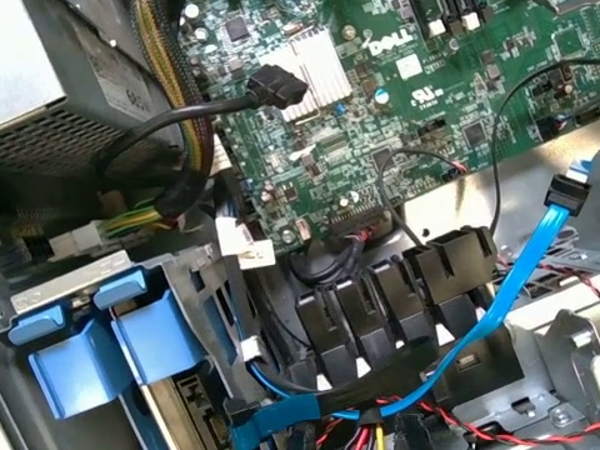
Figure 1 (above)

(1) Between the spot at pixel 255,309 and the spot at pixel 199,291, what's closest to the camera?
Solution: The spot at pixel 199,291.
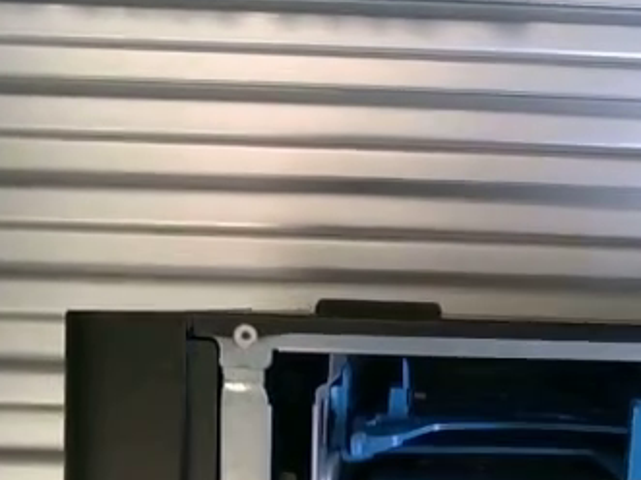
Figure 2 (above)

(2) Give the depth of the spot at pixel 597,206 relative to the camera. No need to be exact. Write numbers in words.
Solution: Thirty-three centimetres.
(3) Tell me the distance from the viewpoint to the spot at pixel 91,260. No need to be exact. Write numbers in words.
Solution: Thirty-five centimetres.
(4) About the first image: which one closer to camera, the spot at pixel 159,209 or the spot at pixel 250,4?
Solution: The spot at pixel 159,209.
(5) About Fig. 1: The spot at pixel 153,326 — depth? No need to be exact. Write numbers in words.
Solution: Seventeen centimetres.
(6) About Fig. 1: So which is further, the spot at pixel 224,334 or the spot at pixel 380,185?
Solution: The spot at pixel 380,185.
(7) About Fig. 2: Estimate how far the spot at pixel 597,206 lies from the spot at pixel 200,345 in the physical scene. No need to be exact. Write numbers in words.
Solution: Twenty-two centimetres.
